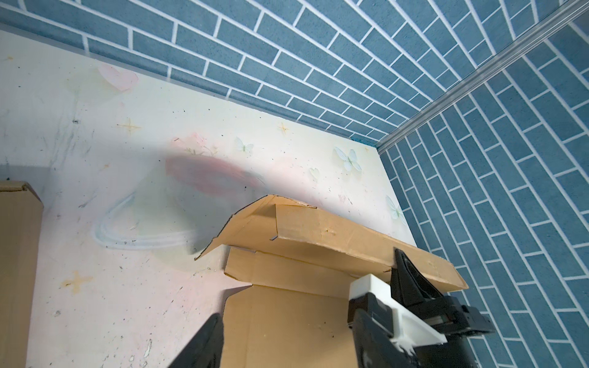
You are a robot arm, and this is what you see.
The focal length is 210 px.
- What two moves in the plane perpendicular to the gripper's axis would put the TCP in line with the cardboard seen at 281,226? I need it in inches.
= left 0.1, down 1.1
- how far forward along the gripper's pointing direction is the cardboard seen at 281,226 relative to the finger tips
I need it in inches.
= 4.5
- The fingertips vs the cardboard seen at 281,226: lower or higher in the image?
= lower
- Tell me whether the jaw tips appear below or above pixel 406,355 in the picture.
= above
